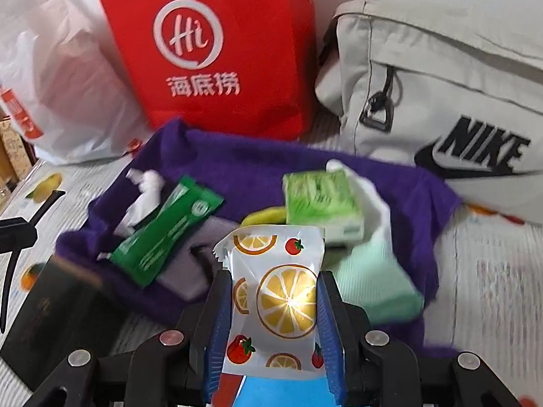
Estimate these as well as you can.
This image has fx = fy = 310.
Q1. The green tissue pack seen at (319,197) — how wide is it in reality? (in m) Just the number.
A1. 0.050

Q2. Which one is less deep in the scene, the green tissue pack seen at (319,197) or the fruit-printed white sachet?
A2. fruit-printed white sachet

